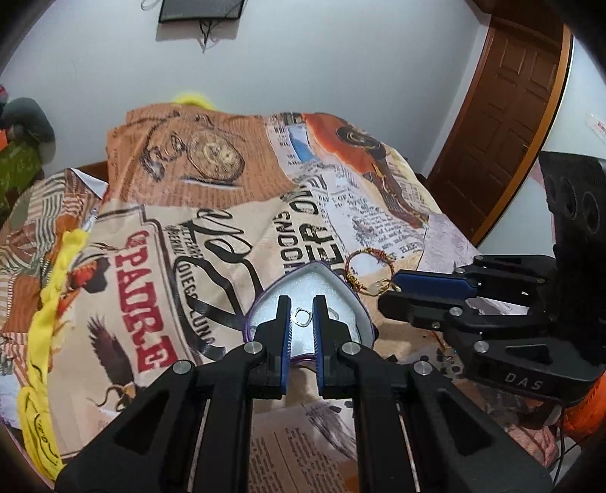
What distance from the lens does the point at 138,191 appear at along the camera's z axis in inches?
12.08

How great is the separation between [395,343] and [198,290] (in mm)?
180

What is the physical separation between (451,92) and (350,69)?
1.096 metres

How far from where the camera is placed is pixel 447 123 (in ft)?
5.390

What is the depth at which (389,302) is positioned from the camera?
0.417ft

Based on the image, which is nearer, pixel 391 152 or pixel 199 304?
pixel 199 304

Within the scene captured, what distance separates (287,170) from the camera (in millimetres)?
509

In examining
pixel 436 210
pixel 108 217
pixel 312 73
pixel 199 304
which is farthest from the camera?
pixel 312 73

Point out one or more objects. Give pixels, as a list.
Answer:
- brown door [503,113]
- small silver ring [303,316]

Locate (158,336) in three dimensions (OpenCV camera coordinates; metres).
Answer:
(-0.115, 0.073, 0.149)

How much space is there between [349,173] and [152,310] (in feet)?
1.312

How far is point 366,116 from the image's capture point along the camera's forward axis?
141.6 cm

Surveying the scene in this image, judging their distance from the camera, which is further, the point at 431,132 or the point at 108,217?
the point at 431,132

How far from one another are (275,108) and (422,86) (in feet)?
3.880

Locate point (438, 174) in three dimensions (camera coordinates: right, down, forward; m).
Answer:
(1.281, -0.669, 1.885)

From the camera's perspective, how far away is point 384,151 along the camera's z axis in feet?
2.053

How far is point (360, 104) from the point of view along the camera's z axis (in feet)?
4.368

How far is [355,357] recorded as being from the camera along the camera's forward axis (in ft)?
0.242
